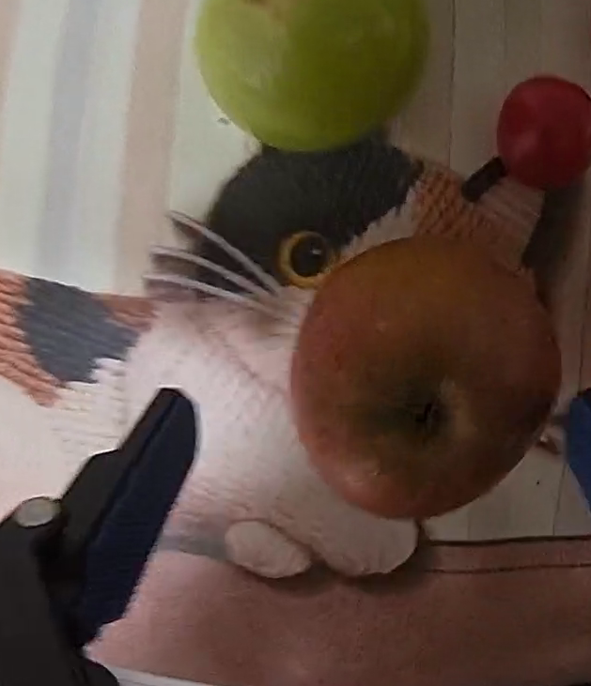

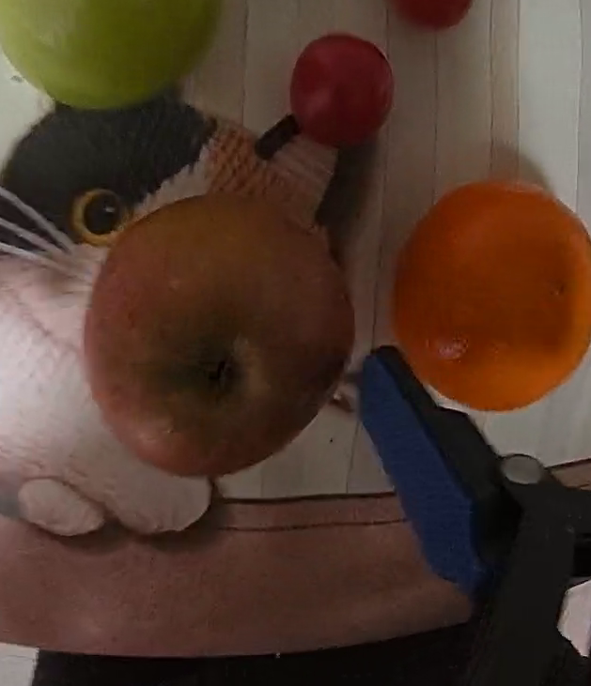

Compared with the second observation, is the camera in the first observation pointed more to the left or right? left
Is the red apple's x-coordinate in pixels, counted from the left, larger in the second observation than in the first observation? no
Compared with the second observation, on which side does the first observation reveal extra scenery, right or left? left
